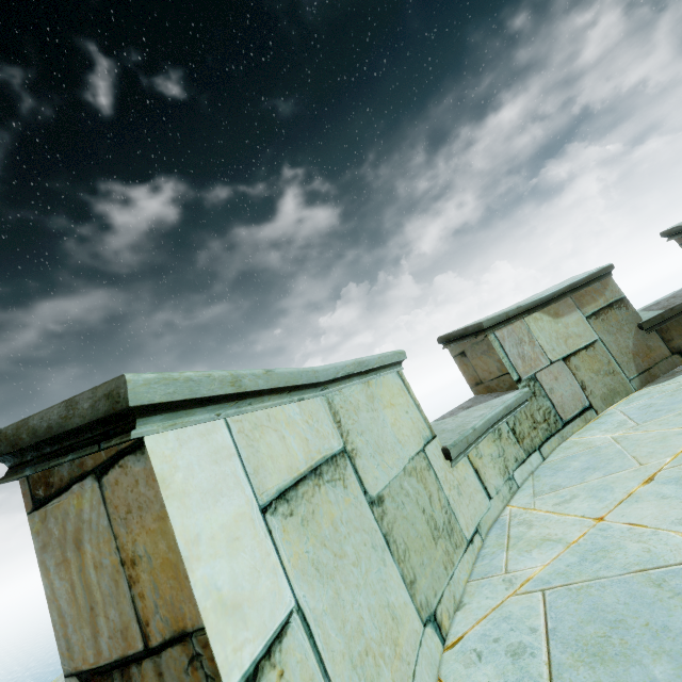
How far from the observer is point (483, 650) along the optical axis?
145cm

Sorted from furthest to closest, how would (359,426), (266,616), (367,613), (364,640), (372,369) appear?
(372,369) → (359,426) → (367,613) → (364,640) → (266,616)

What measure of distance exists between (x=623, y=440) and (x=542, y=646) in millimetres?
2128

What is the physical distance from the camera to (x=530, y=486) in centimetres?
280

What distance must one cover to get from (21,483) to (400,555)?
1533 millimetres

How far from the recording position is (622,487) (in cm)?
213

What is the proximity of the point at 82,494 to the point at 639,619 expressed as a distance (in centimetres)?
193

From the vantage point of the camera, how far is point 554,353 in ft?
12.6

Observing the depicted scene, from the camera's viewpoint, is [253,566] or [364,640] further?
[364,640]

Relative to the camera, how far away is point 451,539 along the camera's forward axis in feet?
6.72

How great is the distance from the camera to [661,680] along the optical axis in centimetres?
103

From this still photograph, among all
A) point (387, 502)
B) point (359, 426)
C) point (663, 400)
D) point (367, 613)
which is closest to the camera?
point (367, 613)

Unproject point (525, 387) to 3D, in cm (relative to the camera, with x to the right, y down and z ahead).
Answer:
(191, 48, 353)

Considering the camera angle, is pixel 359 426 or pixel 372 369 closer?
pixel 359 426

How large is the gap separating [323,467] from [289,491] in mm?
292

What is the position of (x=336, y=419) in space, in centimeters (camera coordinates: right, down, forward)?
(-3, 42, 181)

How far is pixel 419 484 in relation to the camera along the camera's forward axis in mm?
2076

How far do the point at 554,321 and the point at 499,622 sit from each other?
3.42 m

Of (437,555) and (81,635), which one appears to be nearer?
(81,635)

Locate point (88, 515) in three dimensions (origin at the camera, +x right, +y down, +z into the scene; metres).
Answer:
(-0.68, 0.47, 0.92)

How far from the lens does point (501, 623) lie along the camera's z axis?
1.54 metres

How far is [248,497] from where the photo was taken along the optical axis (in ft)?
3.41

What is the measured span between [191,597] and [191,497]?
21 centimetres
